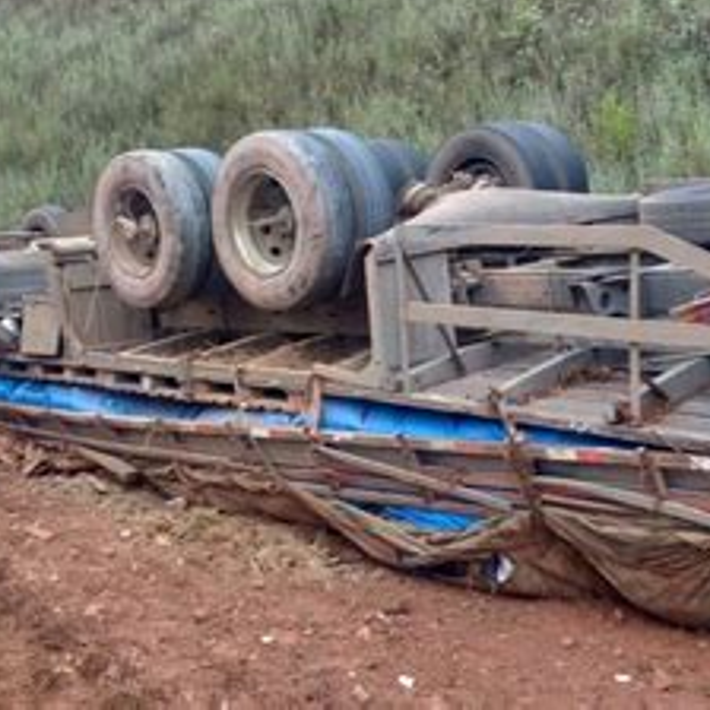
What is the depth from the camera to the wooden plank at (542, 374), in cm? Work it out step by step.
Edges: (493, 398), (591, 348)
Physical size across the line of sight ≈ 40.2 cm
Apparent size = √((591 - 493)² + (398 - 348)²) = 110 px
Focal length ≈ 1360 px
Distance from the camera = focal length · physical size / apparent size = 1360 · 40.2 / 110 = 497.0 cm
